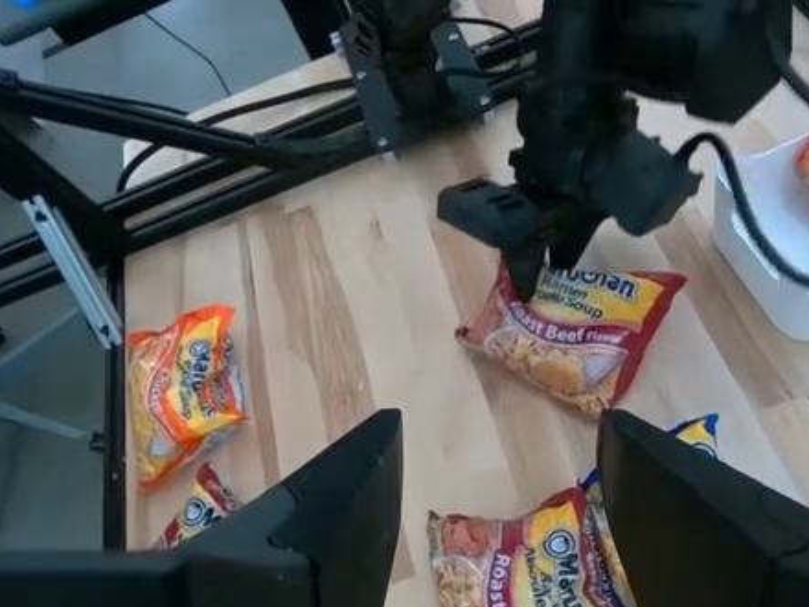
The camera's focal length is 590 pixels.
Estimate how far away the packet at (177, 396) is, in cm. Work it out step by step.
True size ≈ 9.1 cm
Endpoints: (130, 403), (241, 389)
Size in the image = √((241 - 130)² + (403 - 389)²) = 112 px
Distance from the camera = focal length · true size / size in the image = 590 · 9.1 / 112 = 47.9 cm
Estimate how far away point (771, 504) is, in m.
0.07
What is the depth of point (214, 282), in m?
0.59
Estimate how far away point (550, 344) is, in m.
0.43
